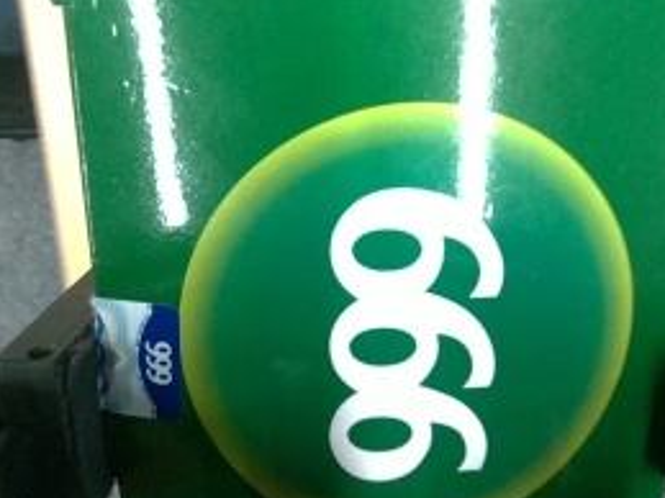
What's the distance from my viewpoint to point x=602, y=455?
Around 0.074 m.
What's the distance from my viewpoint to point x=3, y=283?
Around 0.858 m.
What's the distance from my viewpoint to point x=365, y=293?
Around 0.066 m.
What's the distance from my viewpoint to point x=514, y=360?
Around 0.069 m.
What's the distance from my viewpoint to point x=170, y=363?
Around 0.069 m.
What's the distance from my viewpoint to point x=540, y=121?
Around 0.062 m.
